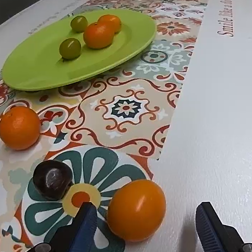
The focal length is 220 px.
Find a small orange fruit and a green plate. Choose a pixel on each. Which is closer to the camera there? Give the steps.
Small orange fruit: pixel (136, 210), depth ≈ 11.2 cm
Green plate: pixel (36, 72), depth ≈ 24.1 cm
Comparison: 11.2 < 24.1
Closer to the camera: small orange fruit
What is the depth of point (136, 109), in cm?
19.3
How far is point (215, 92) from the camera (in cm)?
19.9
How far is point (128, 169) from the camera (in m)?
0.158
